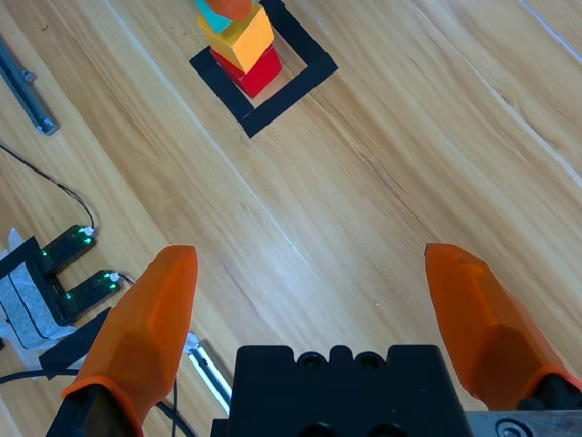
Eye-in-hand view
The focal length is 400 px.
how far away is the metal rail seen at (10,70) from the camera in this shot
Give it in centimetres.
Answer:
Its depth is about 41 cm.
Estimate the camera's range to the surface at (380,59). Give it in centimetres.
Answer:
Looks like 36 cm.
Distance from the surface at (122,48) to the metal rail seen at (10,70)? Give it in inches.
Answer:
Somewhere around 5 in.
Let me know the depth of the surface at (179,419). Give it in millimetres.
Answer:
I'd estimate 345 mm.
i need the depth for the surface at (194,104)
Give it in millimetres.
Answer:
I'd say 386 mm.
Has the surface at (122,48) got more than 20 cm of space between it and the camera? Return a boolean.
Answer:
True
